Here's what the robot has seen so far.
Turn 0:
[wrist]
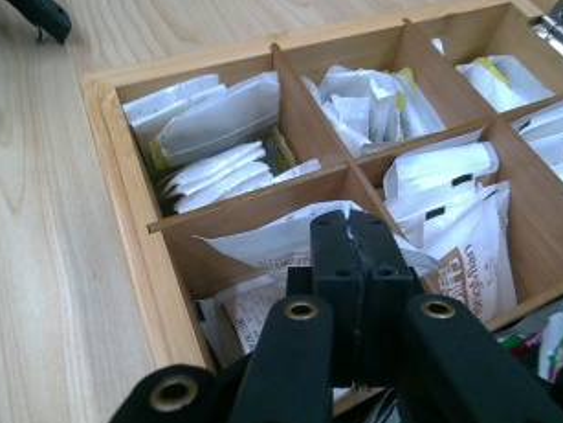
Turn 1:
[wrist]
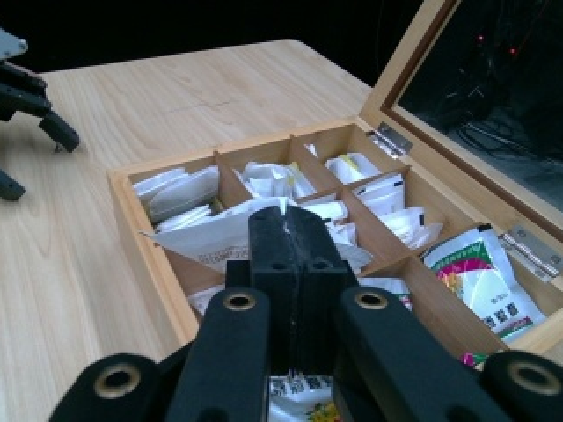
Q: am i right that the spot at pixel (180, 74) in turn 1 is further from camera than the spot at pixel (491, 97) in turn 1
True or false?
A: true
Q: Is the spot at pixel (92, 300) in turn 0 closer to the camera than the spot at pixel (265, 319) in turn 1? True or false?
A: false
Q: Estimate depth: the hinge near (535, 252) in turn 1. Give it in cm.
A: 26.4
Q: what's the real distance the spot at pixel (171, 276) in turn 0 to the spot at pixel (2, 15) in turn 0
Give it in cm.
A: 29.5
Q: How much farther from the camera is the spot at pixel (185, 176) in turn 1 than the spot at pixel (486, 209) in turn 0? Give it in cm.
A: 11.5
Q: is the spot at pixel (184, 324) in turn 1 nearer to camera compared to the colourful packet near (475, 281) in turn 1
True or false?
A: true
